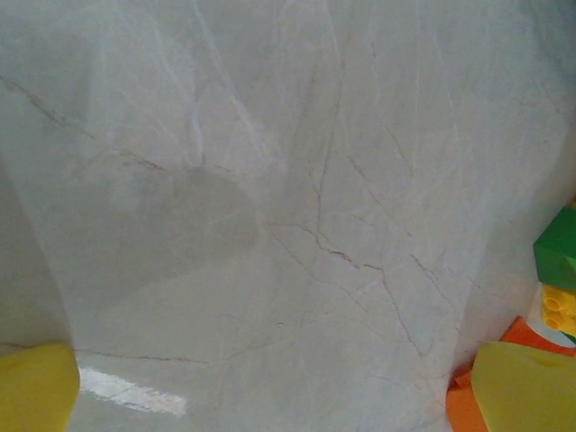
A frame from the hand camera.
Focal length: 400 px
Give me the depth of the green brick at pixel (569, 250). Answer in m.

It's 0.201 m away.

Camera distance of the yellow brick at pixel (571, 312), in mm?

It's roughly 225 mm from the lens.

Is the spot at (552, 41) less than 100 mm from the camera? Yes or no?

No.

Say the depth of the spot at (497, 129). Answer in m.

Approximately 0.167 m.

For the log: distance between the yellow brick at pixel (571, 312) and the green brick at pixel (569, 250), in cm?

The distance is about 4.8 cm.

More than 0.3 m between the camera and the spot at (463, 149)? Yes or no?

No.

